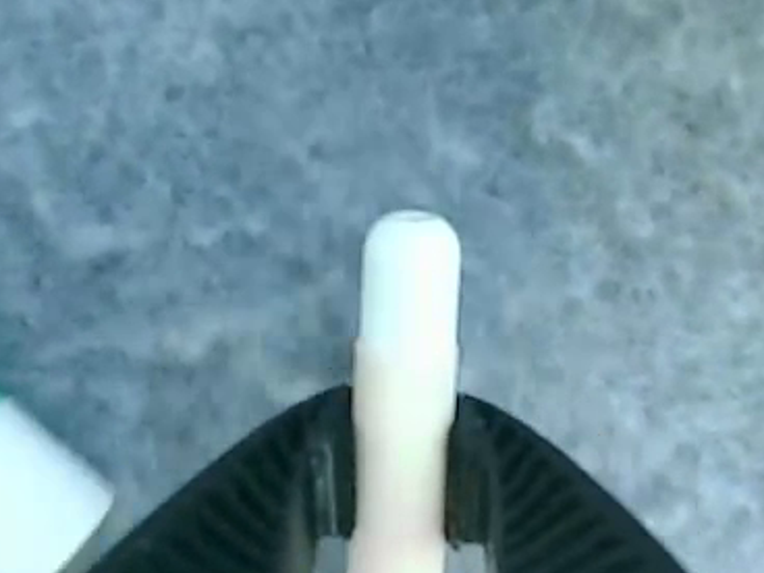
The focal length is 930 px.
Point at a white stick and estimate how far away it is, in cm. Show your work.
Position in the image: (407, 331)
Endpoints: (356, 471), (446, 475)
Span in the image = √((446 - 356)² + (475 - 471)²) = 90 px
Actual span ≈ 1.2 cm
Depth = focal length × actual span / span in the image = 930 × 1.2 / 90 = 12.4 cm
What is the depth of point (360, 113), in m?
0.13
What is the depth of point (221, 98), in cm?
13.1
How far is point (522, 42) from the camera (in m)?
0.13
